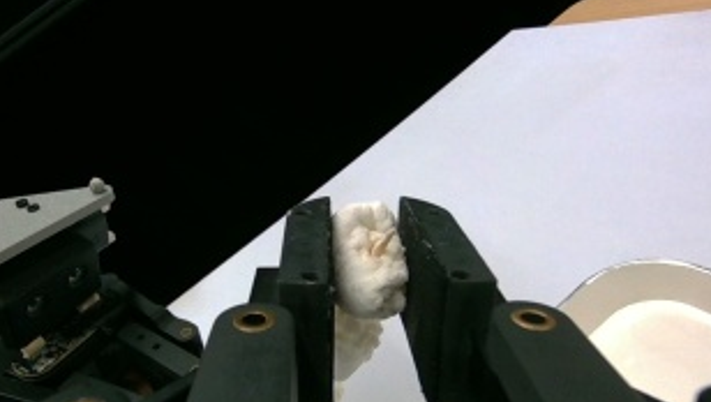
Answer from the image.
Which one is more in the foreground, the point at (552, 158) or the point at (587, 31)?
The point at (552, 158).
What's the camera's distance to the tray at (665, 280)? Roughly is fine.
About 8 in.
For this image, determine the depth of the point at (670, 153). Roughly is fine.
About 11 in.
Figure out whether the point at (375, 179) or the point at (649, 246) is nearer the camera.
The point at (649, 246).
